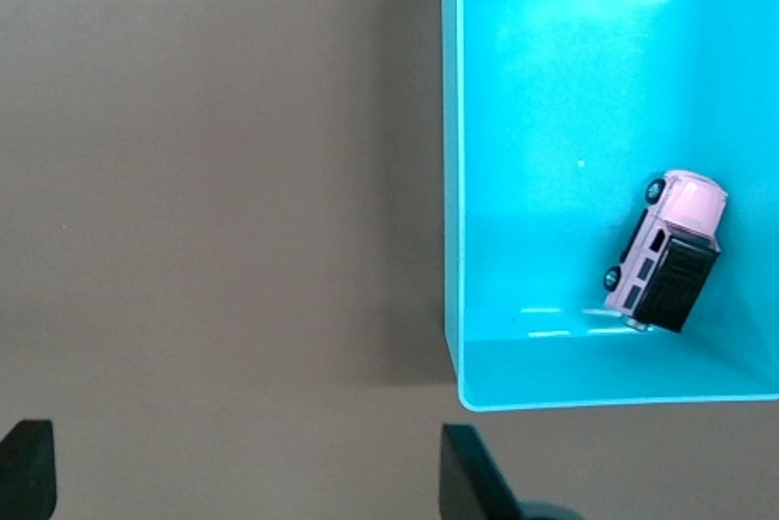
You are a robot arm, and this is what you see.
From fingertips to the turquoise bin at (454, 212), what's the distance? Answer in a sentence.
The turquoise bin at (454, 212) sits 0.346 metres from the gripper's fingertips.
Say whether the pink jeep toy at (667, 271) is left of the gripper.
no
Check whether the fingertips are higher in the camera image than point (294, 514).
Yes.
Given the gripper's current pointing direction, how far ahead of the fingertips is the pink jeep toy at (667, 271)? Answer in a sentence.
The along-axis distance from the fingertips to the pink jeep toy at (667, 271) works out to 0.334 metres.
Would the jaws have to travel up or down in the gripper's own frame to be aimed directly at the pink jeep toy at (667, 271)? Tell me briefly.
It's down in the gripper's frame.
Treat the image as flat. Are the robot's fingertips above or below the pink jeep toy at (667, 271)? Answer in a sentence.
In the image, the robot's fingertips are below the pink jeep toy at (667, 271).
